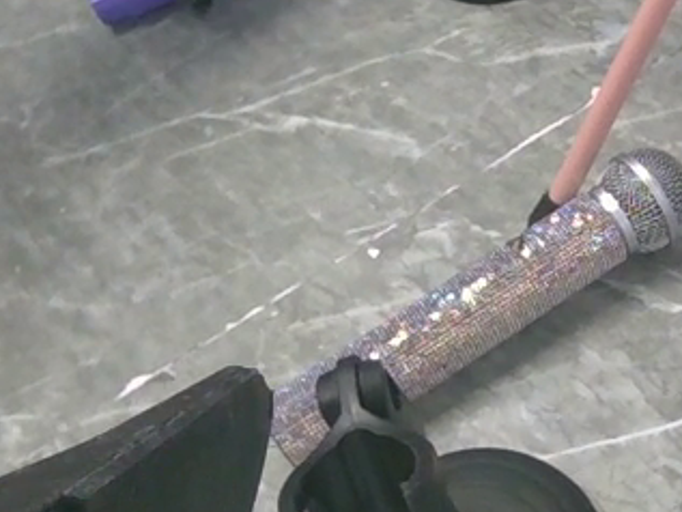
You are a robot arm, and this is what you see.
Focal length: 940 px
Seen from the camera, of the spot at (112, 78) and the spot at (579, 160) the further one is the spot at (112, 78).
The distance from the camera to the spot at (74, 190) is 0.62 metres.
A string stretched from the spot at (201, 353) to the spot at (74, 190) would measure 0.17 metres.
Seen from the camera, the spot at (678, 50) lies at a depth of 0.53 metres.
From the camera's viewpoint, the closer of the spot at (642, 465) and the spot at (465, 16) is the spot at (642, 465).
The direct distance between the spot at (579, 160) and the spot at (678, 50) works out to 0.14 metres.
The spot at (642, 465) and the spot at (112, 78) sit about 0.45 metres from each other.
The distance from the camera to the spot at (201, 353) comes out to 0.51 metres.
